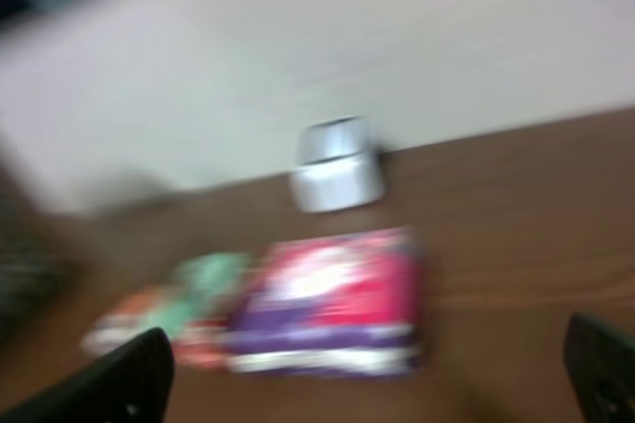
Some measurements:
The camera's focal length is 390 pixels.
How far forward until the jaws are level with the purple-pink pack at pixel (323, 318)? 0.147 m
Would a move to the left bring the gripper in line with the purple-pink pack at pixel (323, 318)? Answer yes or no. yes
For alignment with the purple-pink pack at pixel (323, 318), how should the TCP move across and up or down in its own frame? 0.026 m to the left / 0.109 m down
